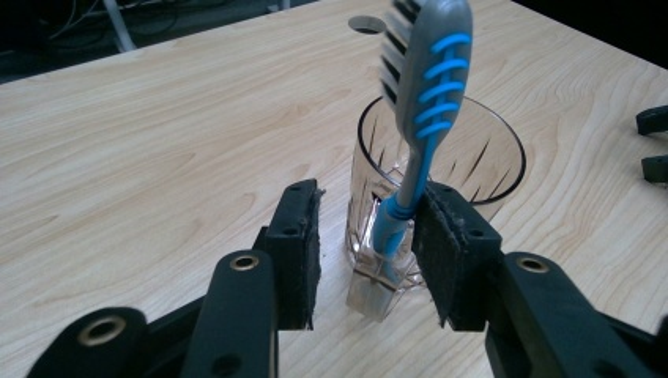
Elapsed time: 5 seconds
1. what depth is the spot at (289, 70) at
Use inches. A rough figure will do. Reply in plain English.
The z-distance from the camera to the spot at (289, 70) is 14 in.
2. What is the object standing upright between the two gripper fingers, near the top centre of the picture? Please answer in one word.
Toothbrush
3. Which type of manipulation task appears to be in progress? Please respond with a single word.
Placing
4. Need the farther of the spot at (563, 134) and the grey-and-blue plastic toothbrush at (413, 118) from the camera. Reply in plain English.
Of the spot at (563, 134) and the grey-and-blue plastic toothbrush at (413, 118), the camera is farther from the spot at (563, 134).
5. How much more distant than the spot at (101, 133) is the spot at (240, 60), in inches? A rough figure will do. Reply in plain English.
Subtracting the depth of the spot at (101, 133) from that of the spot at (240, 60) gives 3 in.
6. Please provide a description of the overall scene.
A black two-fingered gripper reaches over a light wood-grain tabletop towards a transparent cup. A grey and blue toothbrush is positioned between the fingers, with its bristled head pointing upwards. Cables and a pale metal leg are visible in the dark area beyond the table.
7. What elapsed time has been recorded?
The recorded elapsed time is 5 seconds.
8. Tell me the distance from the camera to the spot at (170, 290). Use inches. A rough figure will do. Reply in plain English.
The spot at (170, 290) has a depth from the camera of 8 in.
